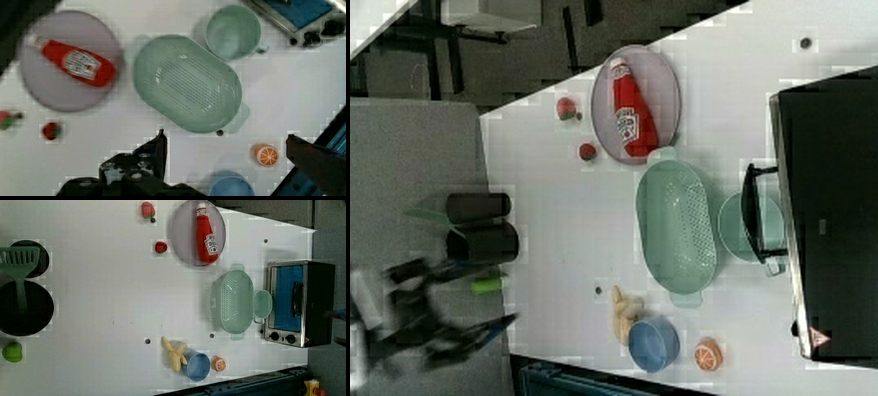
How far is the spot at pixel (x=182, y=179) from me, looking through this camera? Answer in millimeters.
597 mm
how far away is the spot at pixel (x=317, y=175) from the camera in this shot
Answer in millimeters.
135 mm
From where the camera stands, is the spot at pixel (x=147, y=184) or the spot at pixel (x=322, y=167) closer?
the spot at pixel (x=147, y=184)
